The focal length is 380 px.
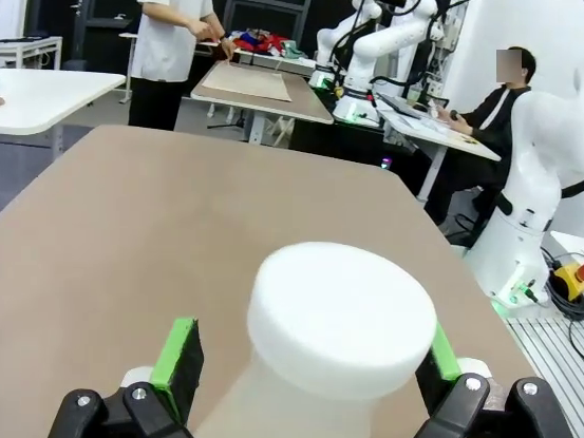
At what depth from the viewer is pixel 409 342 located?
8.5cm

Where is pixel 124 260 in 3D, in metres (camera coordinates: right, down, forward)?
(-0.162, 0.040, 0.344)

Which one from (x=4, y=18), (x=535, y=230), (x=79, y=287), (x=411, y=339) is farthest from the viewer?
(x=4, y=18)

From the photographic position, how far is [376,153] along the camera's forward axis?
1.703 meters

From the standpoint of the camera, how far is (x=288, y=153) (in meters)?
0.700

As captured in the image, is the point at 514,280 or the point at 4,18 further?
the point at 4,18

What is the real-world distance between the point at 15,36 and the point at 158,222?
545.4 centimetres

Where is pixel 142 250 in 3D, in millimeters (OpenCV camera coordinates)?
(-151, 32, 364)

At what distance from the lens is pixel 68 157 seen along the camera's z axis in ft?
1.678

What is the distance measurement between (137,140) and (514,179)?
0.668m

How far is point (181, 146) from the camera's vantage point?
63.3 centimetres

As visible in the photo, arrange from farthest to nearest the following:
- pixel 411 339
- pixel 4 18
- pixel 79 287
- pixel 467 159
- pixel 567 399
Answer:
pixel 4 18
pixel 467 159
pixel 567 399
pixel 79 287
pixel 411 339

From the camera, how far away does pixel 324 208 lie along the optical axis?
532 mm

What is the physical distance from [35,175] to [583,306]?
9.661ft

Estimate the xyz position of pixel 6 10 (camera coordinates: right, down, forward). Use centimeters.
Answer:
(-386.4, -277.8, 350.7)

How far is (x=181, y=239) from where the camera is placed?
39.7cm

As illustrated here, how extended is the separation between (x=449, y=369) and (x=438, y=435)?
0.030 metres

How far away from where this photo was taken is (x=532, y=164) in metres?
0.574

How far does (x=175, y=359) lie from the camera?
0.113 metres

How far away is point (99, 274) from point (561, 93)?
10.275 feet

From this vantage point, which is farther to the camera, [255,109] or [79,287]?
[255,109]

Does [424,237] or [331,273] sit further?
[424,237]

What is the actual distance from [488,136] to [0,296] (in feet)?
7.218
